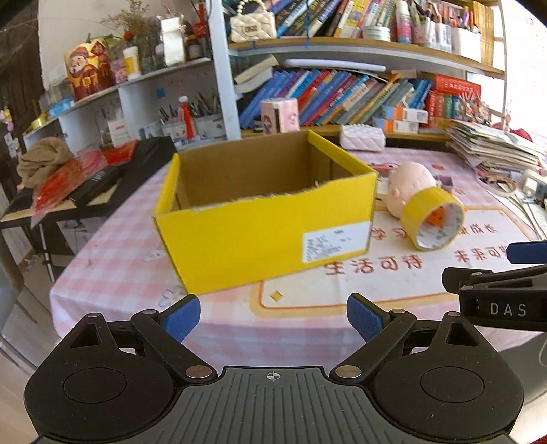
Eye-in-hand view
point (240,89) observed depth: 65.7 cm
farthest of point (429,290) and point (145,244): point (145,244)
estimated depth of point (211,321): 26.0 cm
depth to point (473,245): 30.8 cm
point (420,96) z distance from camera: 63.4 cm
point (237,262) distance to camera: 27.5 cm
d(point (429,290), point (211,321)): 25.4 cm
